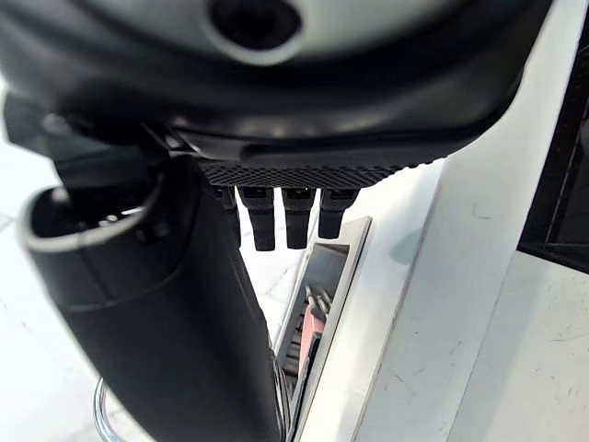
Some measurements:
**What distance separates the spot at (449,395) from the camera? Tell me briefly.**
0.137 m or so.

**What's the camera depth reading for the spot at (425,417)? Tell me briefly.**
The depth is 0.138 m.

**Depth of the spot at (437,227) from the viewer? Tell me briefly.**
Around 0.135 m.

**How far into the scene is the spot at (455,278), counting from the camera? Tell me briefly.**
0.135 m.

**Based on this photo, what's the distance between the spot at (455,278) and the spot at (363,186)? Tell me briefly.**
It's about 0.080 m.

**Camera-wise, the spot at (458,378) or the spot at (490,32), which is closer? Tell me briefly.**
I'd say the spot at (490,32).

